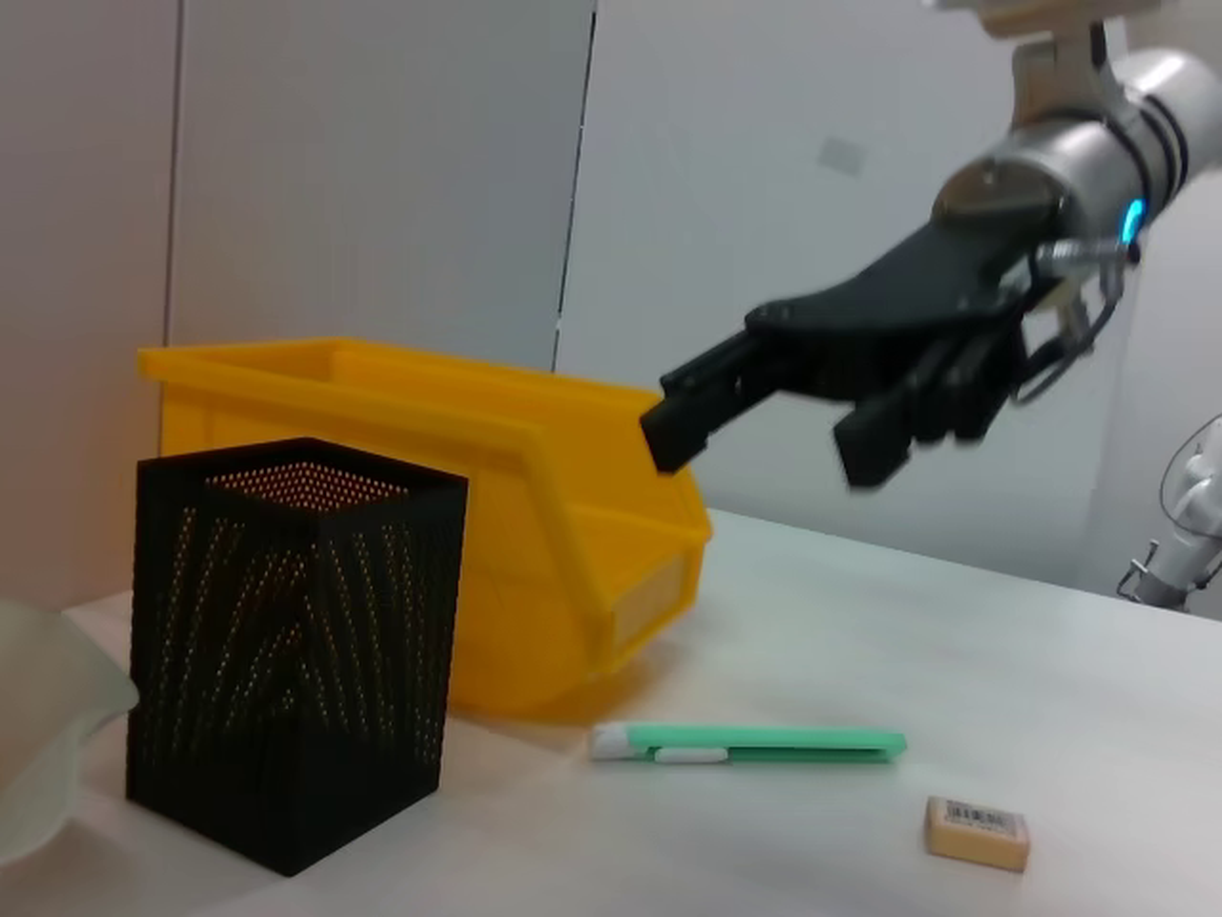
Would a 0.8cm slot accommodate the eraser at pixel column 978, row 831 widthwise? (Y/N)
N.
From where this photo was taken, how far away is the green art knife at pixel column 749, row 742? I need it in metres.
0.439m.
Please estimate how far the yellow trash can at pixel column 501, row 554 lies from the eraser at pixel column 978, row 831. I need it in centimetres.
19.2cm.
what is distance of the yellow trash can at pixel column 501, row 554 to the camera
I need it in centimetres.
43.9cm.
